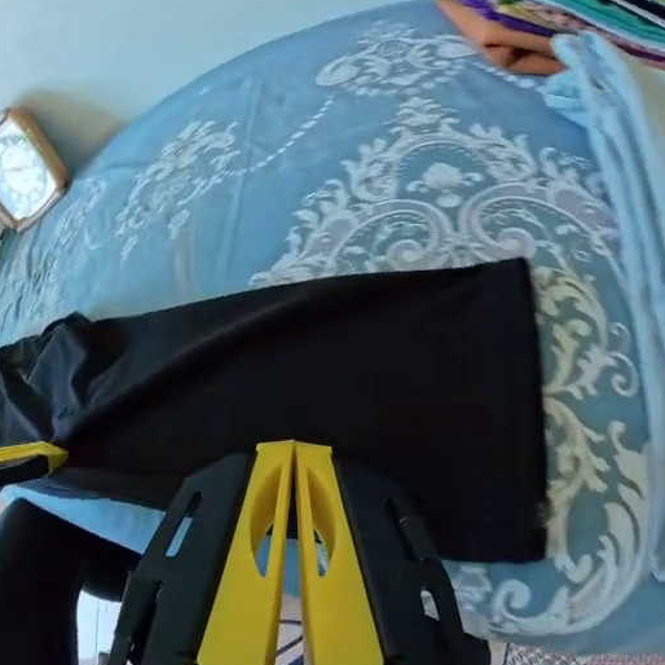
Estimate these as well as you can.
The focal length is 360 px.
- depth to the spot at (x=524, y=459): 212 millimeters.
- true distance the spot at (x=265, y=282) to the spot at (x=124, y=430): 228 millimeters.
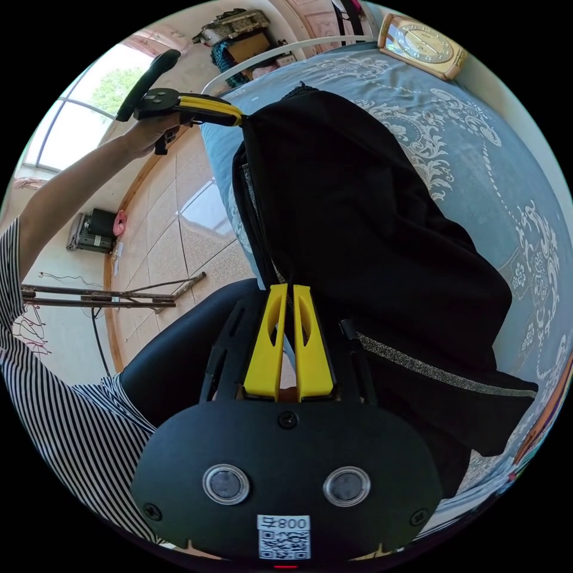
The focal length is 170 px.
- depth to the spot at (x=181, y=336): 243 millimeters.
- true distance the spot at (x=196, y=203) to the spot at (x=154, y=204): 1041 millimeters.
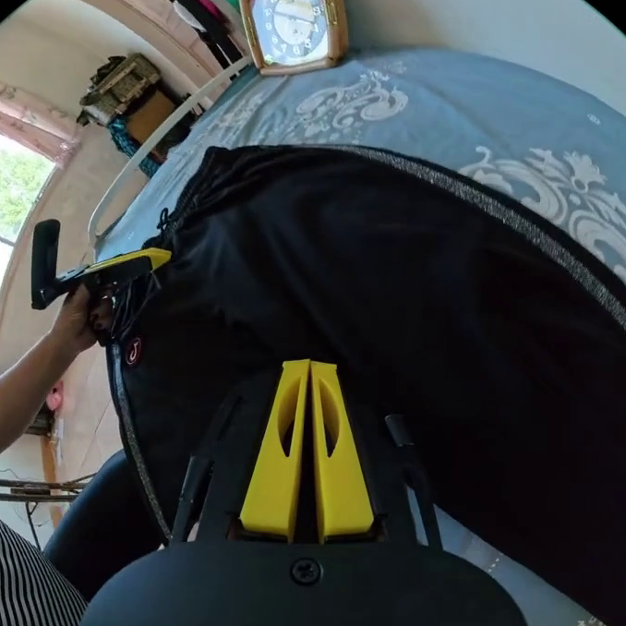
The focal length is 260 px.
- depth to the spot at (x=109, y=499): 284 millimeters.
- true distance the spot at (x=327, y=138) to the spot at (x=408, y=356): 398 millimeters.
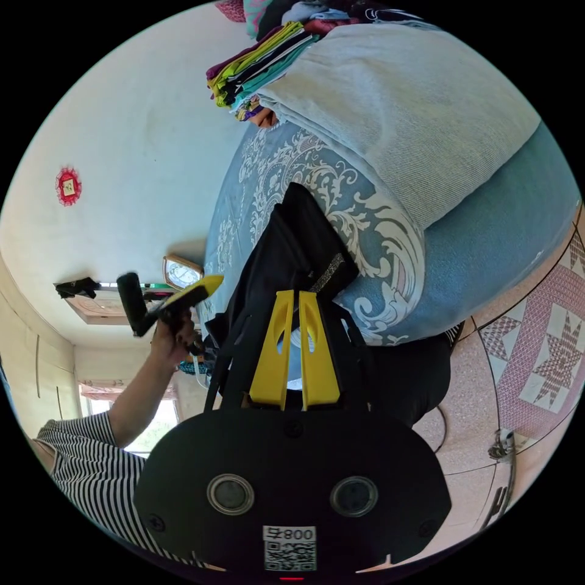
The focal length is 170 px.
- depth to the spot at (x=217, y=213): 972 millimeters.
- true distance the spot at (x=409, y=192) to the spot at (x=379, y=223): 61 millimeters.
